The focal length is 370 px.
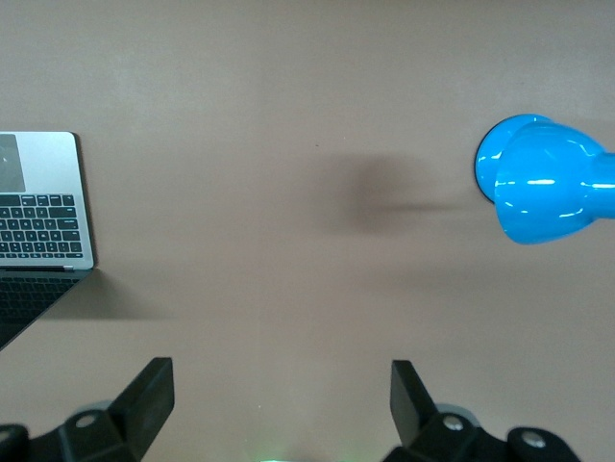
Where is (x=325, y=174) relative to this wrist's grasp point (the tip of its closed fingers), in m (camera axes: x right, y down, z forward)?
(0.034, -0.147, 0.401)

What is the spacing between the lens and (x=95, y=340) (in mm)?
630

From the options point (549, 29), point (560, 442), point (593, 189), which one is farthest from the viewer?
point (549, 29)

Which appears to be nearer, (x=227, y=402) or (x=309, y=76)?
(x=309, y=76)

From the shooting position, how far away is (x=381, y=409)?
670 millimetres

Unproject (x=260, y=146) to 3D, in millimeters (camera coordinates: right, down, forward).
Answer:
(-73, -127, 553)

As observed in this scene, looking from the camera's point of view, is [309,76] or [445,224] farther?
[445,224]

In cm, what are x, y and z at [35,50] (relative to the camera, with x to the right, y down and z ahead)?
(-38.6, -25.5, 51.8)

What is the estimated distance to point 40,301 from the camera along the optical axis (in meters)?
0.505

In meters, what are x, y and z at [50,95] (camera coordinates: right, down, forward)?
(-0.375, -0.197, 0.532)

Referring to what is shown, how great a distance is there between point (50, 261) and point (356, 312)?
50.1 centimetres

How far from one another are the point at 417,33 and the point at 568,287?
47.5 centimetres

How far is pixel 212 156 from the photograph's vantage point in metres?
0.556

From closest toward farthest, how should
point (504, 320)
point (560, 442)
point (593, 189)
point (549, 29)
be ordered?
point (560, 442) < point (593, 189) < point (549, 29) < point (504, 320)

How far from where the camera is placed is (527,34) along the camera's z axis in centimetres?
52.0

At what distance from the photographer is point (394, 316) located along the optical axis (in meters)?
0.623

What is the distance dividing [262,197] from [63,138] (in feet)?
0.991

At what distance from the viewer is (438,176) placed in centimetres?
56.7

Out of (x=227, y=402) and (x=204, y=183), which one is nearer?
(x=204, y=183)

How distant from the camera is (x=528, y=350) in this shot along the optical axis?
64.3 centimetres

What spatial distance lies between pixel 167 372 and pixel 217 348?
524 millimetres

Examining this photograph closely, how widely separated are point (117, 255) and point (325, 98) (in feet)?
1.333

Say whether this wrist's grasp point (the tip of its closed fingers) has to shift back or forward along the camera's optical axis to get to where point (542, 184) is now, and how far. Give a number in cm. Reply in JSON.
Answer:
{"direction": "forward", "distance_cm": 15.7}

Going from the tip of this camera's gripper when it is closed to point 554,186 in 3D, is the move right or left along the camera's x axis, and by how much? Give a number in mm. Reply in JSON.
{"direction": "right", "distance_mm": 221}

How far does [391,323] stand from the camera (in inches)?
24.69

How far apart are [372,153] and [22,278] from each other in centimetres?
56.9

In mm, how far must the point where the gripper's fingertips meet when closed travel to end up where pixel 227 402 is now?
573
